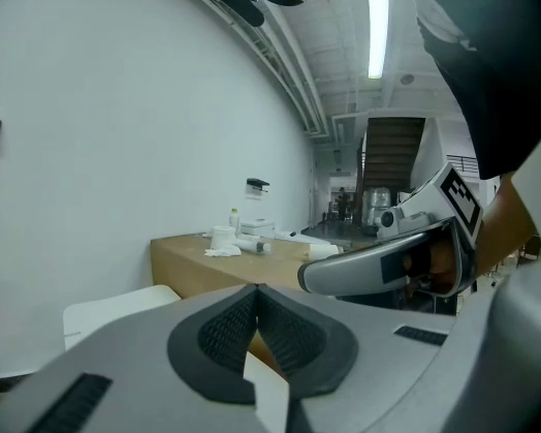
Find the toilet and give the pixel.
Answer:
[117, 309]

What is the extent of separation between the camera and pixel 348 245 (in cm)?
259.7

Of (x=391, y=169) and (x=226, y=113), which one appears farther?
(x=391, y=169)

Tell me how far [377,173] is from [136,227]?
15.130ft

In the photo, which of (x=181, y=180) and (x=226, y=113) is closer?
(x=181, y=180)

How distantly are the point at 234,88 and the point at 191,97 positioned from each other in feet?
1.74

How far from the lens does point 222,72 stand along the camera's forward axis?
928 mm

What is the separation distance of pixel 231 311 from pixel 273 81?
2482mm

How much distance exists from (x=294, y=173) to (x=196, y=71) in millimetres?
2024

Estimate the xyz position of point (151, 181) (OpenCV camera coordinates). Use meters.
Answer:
(-0.579, -0.169, 0.628)

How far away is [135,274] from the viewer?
0.58m

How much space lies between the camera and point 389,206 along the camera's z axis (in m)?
2.97

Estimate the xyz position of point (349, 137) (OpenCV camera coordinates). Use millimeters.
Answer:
(1984, -1905, 3444)

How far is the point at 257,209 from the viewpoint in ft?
5.13

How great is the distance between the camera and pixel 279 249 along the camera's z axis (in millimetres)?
743

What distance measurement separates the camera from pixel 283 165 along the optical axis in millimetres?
2102

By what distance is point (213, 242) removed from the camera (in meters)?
0.67

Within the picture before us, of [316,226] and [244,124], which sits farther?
[316,226]
